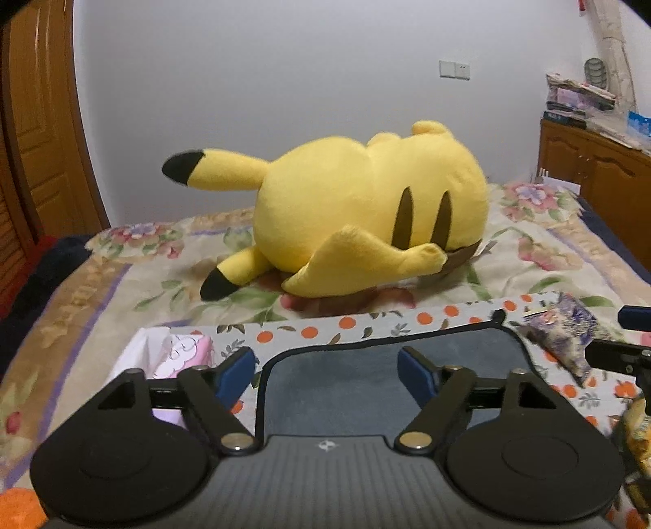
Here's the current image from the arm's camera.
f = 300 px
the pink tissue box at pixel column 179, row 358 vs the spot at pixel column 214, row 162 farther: spot at pixel column 214, row 162
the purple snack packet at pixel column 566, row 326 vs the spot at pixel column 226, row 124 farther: spot at pixel column 226, row 124
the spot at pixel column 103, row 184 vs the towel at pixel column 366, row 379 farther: spot at pixel column 103, row 184
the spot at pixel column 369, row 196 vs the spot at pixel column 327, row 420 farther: spot at pixel column 369, row 196
